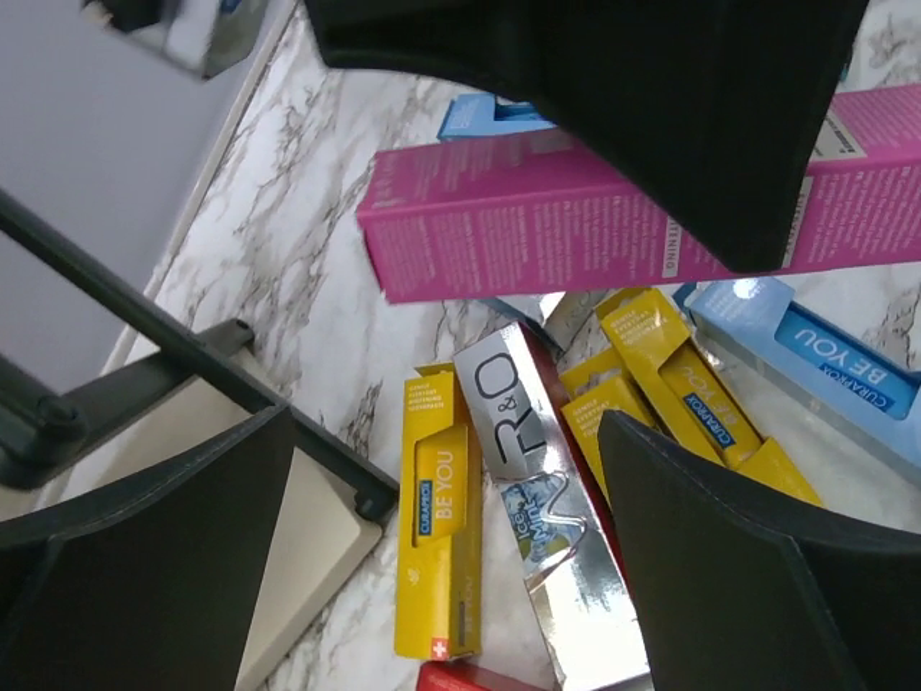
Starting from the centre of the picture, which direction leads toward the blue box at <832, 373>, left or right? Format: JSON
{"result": "right"}
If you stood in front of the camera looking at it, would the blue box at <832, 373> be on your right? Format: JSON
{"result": "no"}
